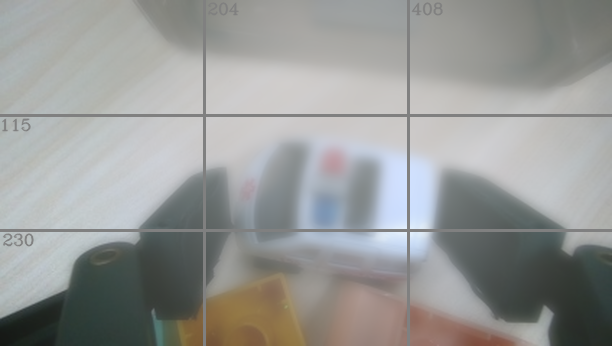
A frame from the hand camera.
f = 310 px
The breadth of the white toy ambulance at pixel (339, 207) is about 5 cm.
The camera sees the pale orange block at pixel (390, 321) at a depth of 9 cm.
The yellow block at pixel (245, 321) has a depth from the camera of 9 cm.
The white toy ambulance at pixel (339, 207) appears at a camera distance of 8 cm.
